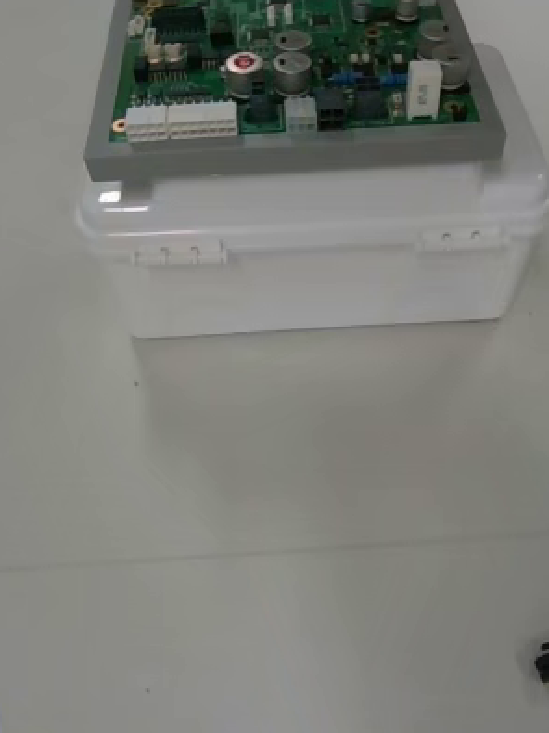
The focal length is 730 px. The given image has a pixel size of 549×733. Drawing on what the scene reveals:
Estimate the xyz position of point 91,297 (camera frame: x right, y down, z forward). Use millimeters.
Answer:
(-116, -44, 473)

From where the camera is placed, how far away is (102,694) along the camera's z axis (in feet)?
1.106

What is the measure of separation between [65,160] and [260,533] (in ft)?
1.100

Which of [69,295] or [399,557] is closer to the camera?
[399,557]

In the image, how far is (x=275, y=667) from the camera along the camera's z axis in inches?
13.31

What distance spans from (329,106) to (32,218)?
27.3cm

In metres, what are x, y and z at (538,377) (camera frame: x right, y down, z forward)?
(0.156, 0.007, 0.419)

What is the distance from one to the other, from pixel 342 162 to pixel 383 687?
0.238 meters

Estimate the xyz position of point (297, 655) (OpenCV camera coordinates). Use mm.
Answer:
(11, 133, 340)

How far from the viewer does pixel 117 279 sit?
394 mm

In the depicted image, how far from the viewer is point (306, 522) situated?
377mm

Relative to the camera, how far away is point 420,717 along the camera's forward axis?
0.321 metres

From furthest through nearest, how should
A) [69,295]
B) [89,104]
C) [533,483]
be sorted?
1. [89,104]
2. [69,295]
3. [533,483]

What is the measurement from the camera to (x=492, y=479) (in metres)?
0.383

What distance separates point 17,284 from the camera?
1.586ft

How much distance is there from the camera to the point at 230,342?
0.446m

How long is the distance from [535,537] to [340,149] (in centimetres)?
21.5

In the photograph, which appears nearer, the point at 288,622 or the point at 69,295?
the point at 288,622

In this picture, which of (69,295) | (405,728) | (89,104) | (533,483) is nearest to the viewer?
(405,728)

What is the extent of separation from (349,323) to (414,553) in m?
0.142

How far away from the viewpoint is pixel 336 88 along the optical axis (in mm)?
341

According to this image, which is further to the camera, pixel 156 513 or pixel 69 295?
pixel 69 295

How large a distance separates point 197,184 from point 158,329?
0.112 metres
